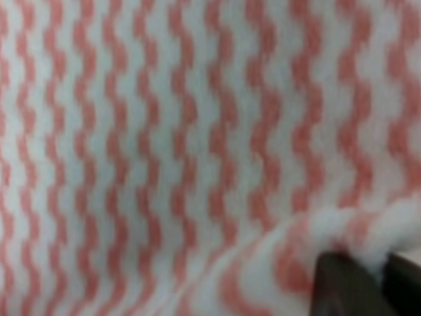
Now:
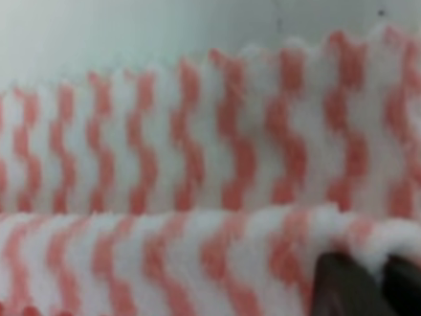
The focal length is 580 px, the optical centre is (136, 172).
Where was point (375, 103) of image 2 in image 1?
out of view
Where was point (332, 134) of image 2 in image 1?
out of view
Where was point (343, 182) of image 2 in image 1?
out of view
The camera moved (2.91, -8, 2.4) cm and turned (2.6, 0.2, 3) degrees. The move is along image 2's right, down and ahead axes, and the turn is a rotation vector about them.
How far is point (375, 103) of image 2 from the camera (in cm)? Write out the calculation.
Same point in image 1: out of view, so can't triangulate
Estimated depth ≈ 13.5 cm
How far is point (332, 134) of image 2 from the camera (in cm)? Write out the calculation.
Same point in image 1: out of view, so can't triangulate
Estimated depth ≈ 13.9 cm
